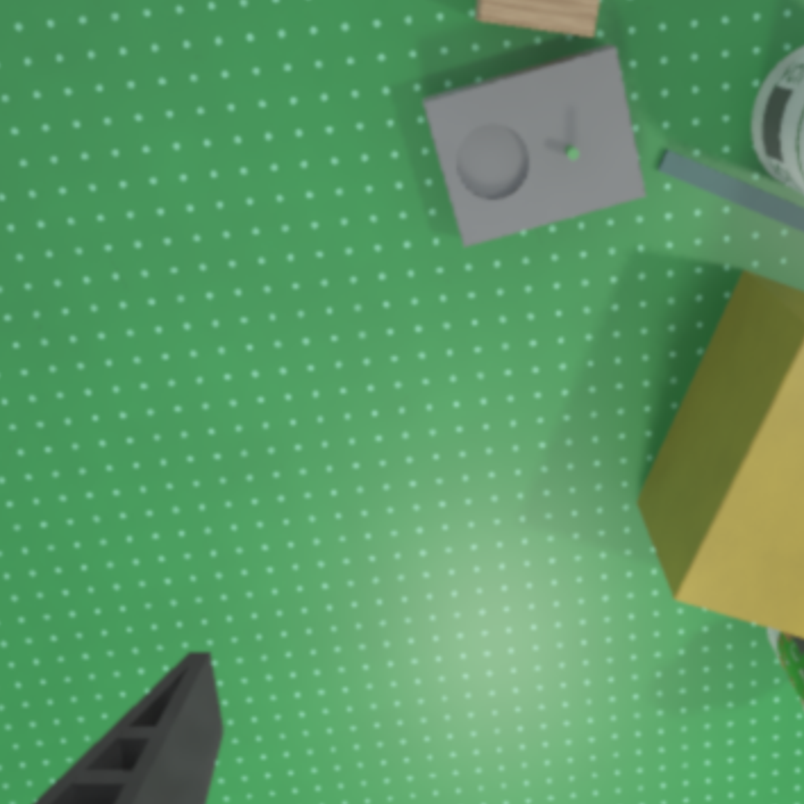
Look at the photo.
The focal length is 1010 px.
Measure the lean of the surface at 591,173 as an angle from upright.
90 degrees
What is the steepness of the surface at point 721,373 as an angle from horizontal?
90 degrees
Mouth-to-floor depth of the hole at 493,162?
0.2 inches
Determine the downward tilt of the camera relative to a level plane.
69 degrees
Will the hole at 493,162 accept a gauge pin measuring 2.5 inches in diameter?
nope
